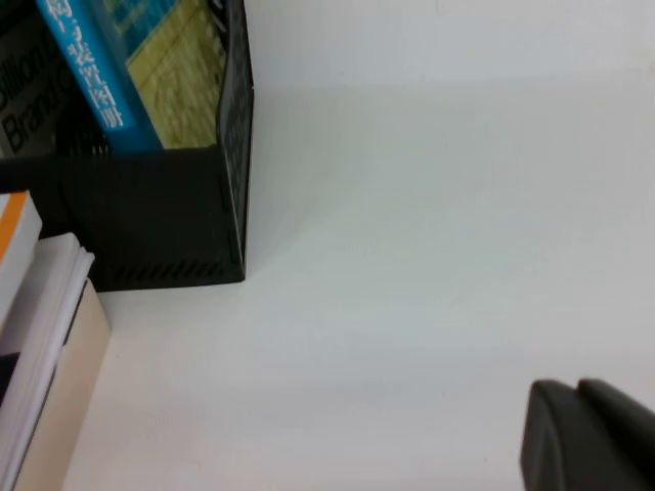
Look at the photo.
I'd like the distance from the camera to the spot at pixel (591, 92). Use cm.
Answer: 54.4 cm
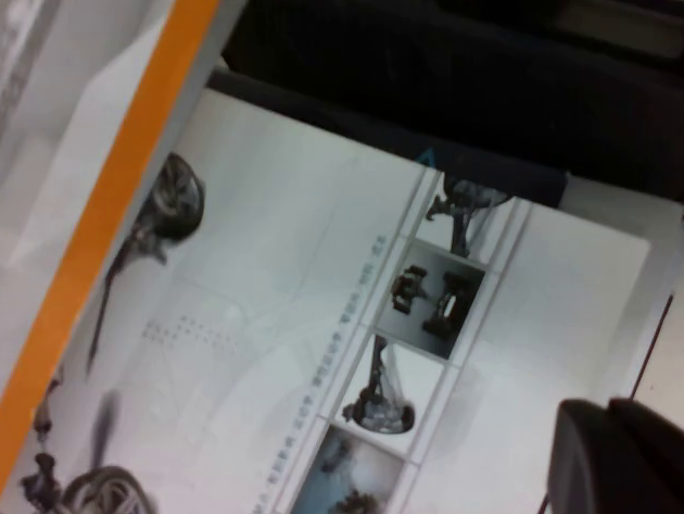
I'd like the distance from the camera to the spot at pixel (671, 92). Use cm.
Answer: 15.5 cm
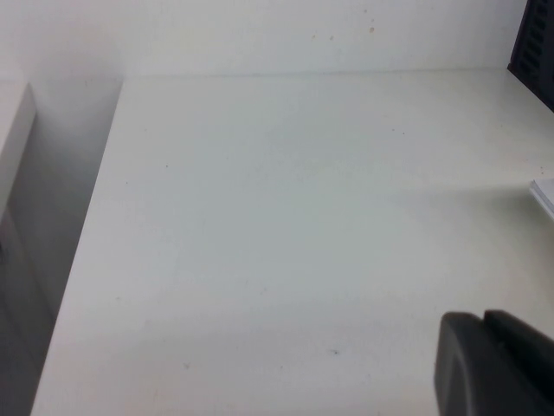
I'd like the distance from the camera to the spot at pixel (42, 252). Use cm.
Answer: 72.8 cm
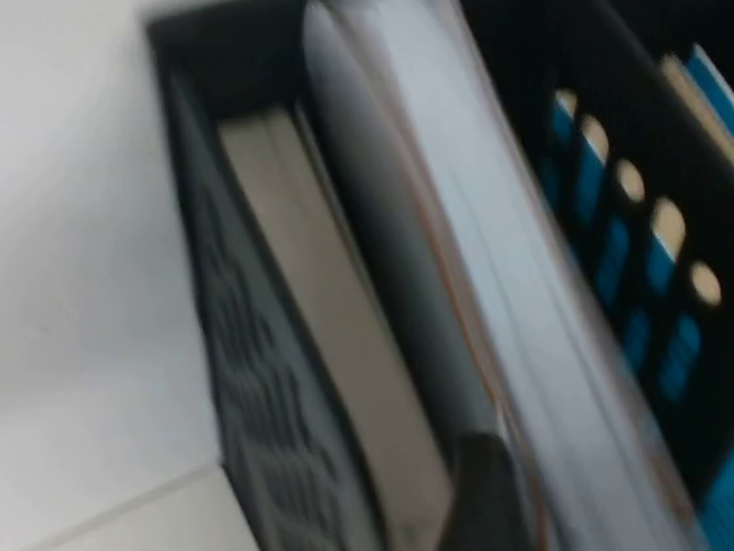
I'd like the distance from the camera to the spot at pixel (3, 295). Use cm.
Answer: 19.6 cm
